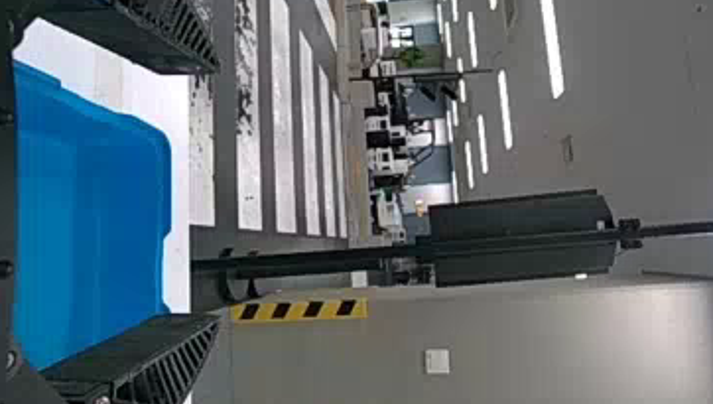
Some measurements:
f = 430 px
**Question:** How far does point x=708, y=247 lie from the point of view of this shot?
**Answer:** About 221 centimetres

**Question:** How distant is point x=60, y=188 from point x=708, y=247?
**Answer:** About 283 centimetres

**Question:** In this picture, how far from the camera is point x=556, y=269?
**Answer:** About 162 centimetres

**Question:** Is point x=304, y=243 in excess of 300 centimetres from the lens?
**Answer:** Yes

